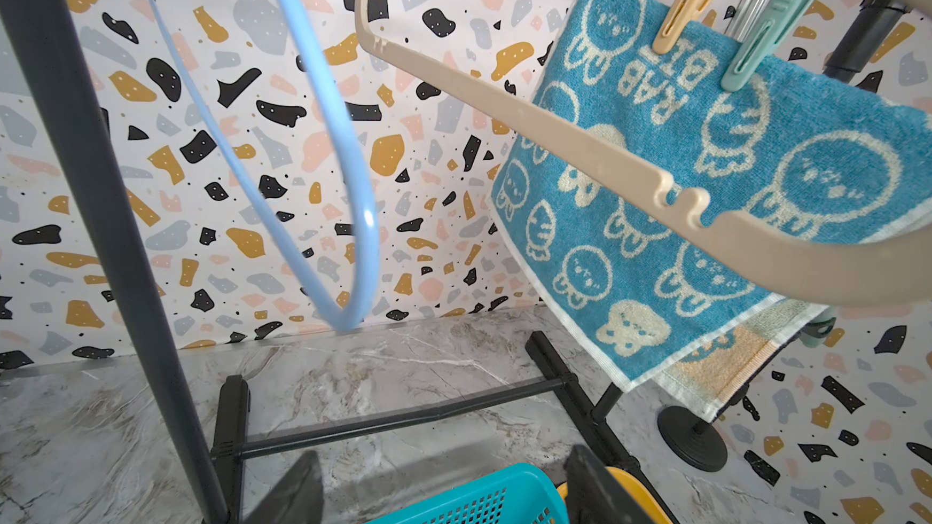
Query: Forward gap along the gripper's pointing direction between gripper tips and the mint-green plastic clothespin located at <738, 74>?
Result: 21.6 cm
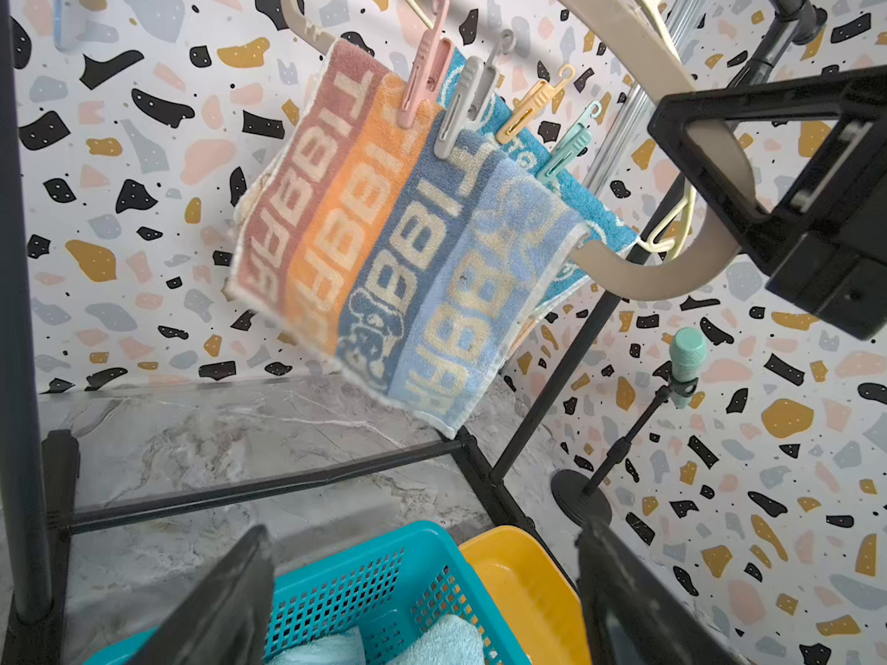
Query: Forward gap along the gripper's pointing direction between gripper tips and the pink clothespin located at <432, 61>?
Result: 23.3 cm
